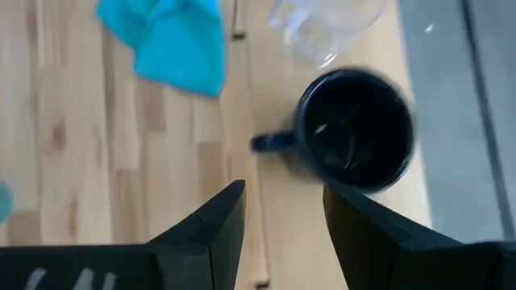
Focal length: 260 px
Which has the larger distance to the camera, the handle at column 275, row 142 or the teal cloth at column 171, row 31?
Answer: The teal cloth.
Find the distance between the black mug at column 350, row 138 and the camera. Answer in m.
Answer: About 0.270 metres.
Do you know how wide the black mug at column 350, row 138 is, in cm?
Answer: About 10.0 centimetres.
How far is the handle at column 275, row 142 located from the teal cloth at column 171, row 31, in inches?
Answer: About 11.8 inches.
